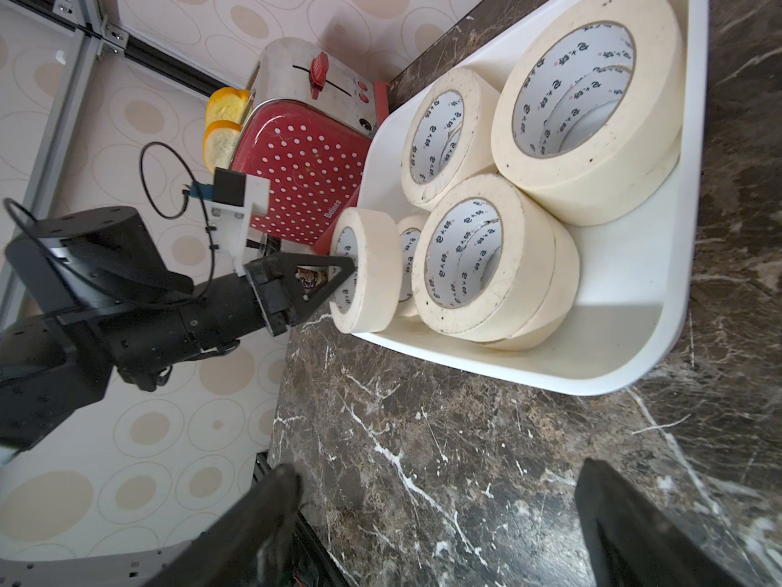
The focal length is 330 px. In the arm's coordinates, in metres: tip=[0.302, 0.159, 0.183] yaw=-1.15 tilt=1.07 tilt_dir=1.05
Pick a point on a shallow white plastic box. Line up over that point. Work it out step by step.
Shallow white plastic box: at (619, 331)
Spot straight below the gripper: (645, 443)
Offset right in the image ≈ -0.003 m
Offset up in the image ≈ 0.066 m
Image right, in the arm's axes = (cos(yaw), sin(yaw)) = (cos(-1.15), sin(-1.15)) = (0.408, -0.913)
Image up, in the arm's axes = (-sin(yaw), cos(yaw)) = (0.913, 0.408)
Move = offset right × image right + offset up × image up = -0.003 × (0.408, -0.913) + 0.066 × (0.913, 0.408) = (0.059, 0.030) m
Target = tip + move = (0.302, 0.159) + (0.059, 0.030) = (0.361, 0.189) m
Distance to move = √(0.059² + 0.030²) = 0.066 m
Lined up to begin with (within 0.02 m)? 0.066 ≥ 0.02, so no
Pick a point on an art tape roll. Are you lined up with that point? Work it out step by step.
Art tape roll: at (457, 151)
Spot straight below the gripper: (645, 443)
Offset right in the image ≈ -0.076 m
Offset up in the image ≈ 0.203 m
Image right, in the arm's axes = (cos(yaw), sin(yaw)) = (cos(-1.15), sin(-1.15)) = (0.408, -0.913)
Image up, in the arm's axes = (-sin(yaw), cos(yaw)) = (0.913, 0.408)
Move = offset right × image right + offset up × image up = -0.076 × (0.408, -0.913) + 0.203 × (0.913, 0.408) = (0.154, 0.152) m
Target = tip + move = (0.302, 0.159) + (0.154, 0.152) = (0.456, 0.311) m
Distance to move = √(0.154² + 0.152²) = 0.216 m
Lined up (within 0.02 m)? 0.216 ≥ 0.02, so no
